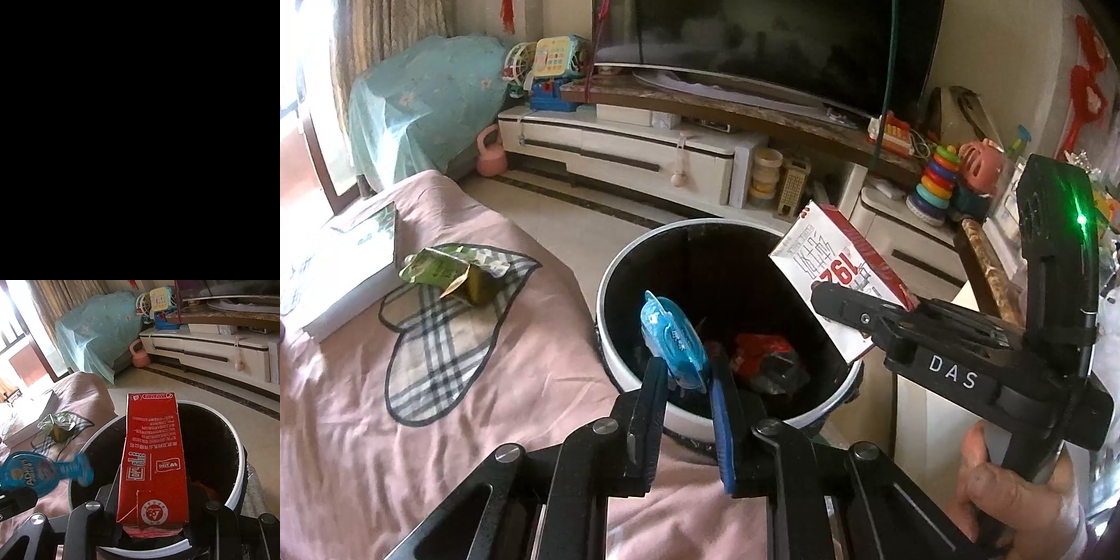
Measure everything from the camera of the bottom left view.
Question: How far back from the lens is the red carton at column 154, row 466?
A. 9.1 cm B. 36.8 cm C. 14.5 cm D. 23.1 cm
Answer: A. 9.1 cm

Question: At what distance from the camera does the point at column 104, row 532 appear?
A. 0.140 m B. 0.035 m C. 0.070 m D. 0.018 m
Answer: C. 0.070 m

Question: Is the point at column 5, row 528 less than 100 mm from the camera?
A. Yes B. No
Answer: B. No

